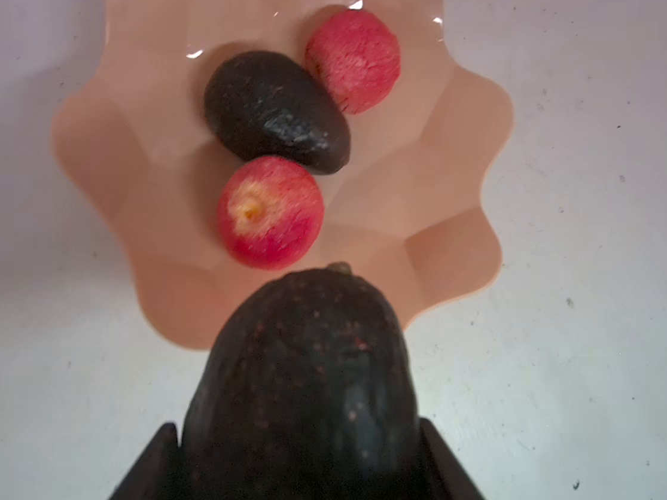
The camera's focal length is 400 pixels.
I want to know how far the surface at column 645, row 420 is from the fruit bowl at column 459, row 246. I need it in cm.
~23.5 cm
What is the distance between the camera and the apples at column 271, row 219, in cm?
~20.0 cm
How far from the camera would you say the fruit bowl at column 459, row 246 is, in cm?
~25.2 cm
how far away is the surface at column 540, row 30 from the camera in this shot
I need it in cm.
~37.4 cm
Depth order question: does the surface at column 42, row 229 come after the surface at column 418, row 45 going away from the camera?
No
distance the surface at column 415, row 499 and the apples at column 271, row 219
I need it in cm.
~14.2 cm
Which one's nearer, the surface at column 645, row 420 or the surface at column 252, row 8?
The surface at column 252, row 8
